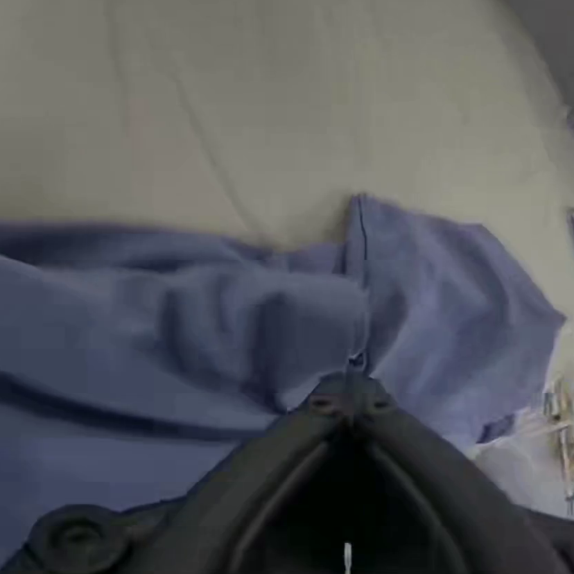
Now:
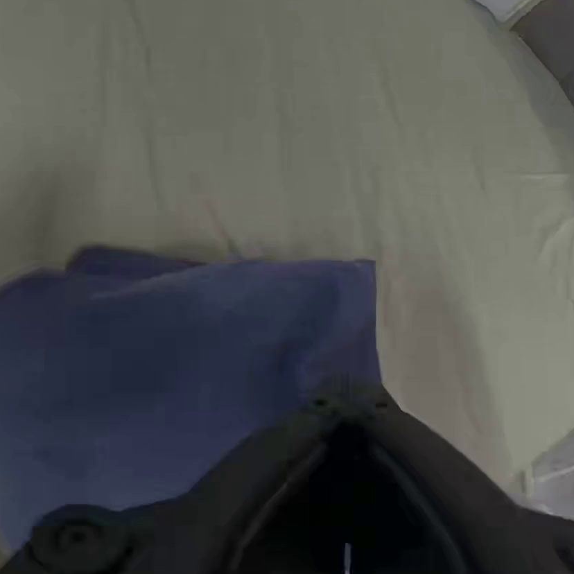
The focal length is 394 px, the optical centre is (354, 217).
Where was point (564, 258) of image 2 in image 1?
[542, 208]
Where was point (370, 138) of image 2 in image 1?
[357, 57]
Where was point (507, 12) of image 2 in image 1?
out of view
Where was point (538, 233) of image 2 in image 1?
[519, 180]
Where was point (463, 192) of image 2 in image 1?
[449, 126]
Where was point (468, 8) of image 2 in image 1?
out of view
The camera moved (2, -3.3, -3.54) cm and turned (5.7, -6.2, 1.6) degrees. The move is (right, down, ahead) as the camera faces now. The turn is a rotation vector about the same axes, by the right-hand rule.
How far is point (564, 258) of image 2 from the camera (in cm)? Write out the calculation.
Match in image 1: (542, 208)
Lens distortion: too large to triangulate
Depth: about 57.4 cm
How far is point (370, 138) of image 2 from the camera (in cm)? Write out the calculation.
Match in image 1: (357, 57)
Lens distortion: too large to triangulate
Depth: about 37.5 cm
